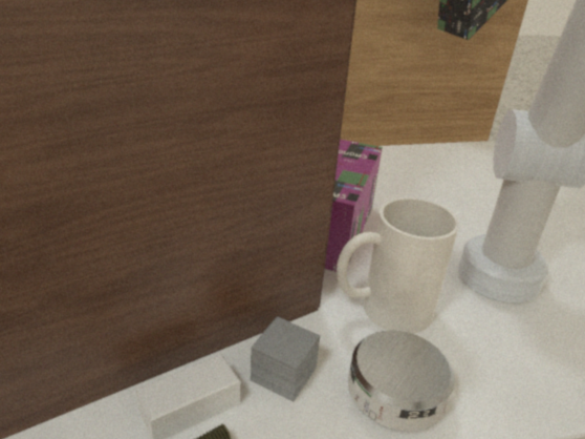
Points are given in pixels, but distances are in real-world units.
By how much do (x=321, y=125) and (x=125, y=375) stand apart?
26.1 centimetres

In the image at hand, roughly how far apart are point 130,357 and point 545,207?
41.4 centimetres

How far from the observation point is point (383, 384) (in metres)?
0.406

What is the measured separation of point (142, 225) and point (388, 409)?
9.22 inches

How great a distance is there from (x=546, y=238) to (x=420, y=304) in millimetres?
283

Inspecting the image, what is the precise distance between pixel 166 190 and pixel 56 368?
0.524 ft

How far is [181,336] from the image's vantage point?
435 mm

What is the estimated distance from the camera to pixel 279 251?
1.480 ft

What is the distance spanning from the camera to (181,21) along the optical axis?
30.6 cm

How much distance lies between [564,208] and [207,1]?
63.0 cm

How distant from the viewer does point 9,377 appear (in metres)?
0.359

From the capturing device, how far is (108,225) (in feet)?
1.130

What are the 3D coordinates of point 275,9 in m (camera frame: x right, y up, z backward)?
(-0.011, 0.138, -0.337)

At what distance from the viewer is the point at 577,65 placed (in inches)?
16.45

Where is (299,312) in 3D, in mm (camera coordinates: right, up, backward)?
(7, -93, -510)

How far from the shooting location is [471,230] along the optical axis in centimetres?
67.6

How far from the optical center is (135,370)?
0.424 m

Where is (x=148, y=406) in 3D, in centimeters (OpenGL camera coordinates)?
(-10.8, -14.0, -37.9)
